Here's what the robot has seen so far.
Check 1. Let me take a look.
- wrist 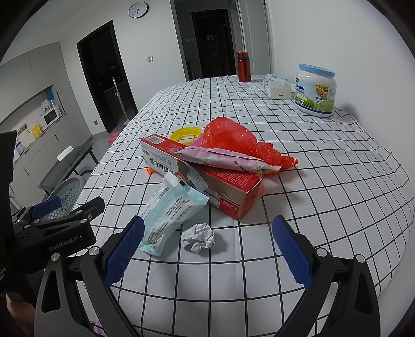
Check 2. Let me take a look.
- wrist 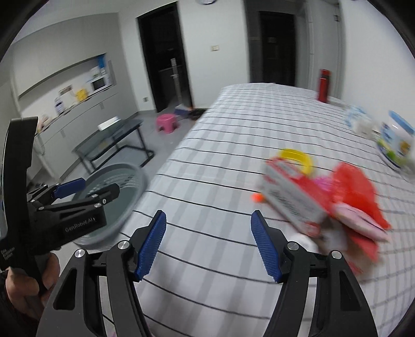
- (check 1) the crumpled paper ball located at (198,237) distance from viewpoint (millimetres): 168
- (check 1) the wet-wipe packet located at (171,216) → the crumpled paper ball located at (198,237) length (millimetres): 42
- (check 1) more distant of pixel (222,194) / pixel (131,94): pixel (131,94)
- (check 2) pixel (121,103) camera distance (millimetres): 2365
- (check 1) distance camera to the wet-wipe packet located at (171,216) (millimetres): 183
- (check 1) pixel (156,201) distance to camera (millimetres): 195
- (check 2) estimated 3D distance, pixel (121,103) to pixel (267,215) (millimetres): 3061
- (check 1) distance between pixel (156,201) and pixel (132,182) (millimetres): 128
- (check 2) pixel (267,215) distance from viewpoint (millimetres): 221
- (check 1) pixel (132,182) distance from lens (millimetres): 289
